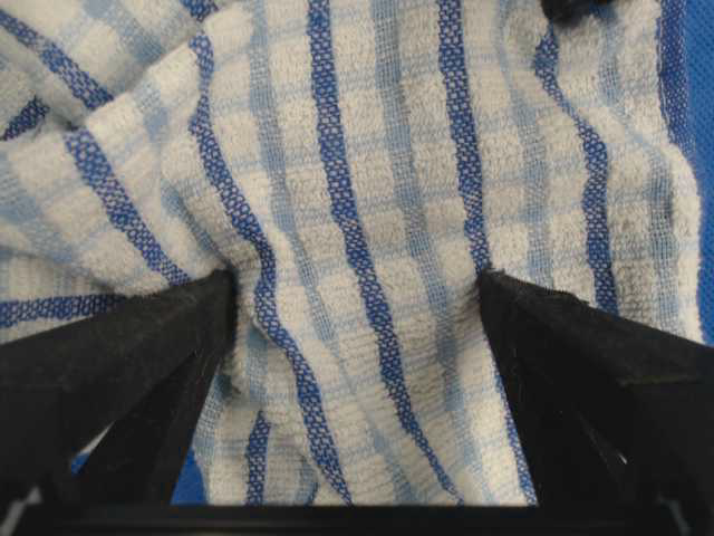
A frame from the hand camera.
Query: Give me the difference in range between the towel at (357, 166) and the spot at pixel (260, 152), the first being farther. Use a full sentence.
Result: The towel at (357, 166) is more remote from the camera than the spot at pixel (260, 152) by 23 mm.
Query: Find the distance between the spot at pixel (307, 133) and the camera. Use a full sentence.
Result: The camera is separated from the spot at pixel (307, 133) by 135 mm.
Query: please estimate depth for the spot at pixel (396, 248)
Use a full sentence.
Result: The spot at pixel (396, 248) appears at a camera distance of 142 mm.
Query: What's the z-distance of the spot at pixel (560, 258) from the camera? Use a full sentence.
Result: The distance between the lens and the spot at pixel (560, 258) is 162 mm.
